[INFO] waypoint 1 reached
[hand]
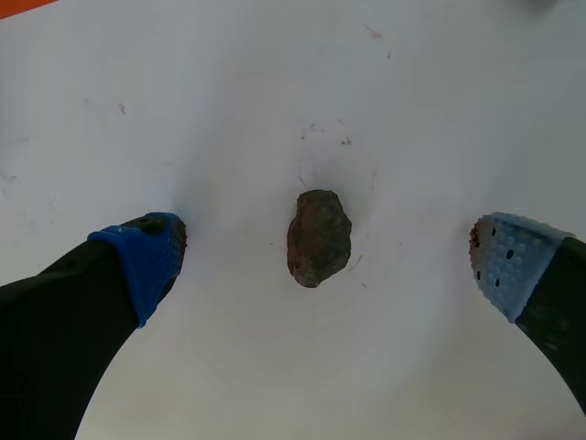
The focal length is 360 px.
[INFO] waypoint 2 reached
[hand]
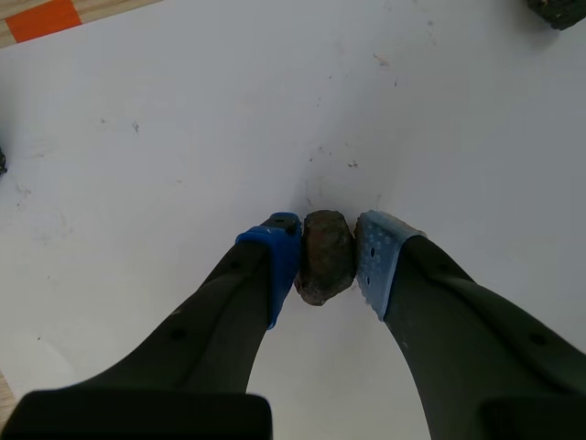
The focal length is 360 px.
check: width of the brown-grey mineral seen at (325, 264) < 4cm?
Yes

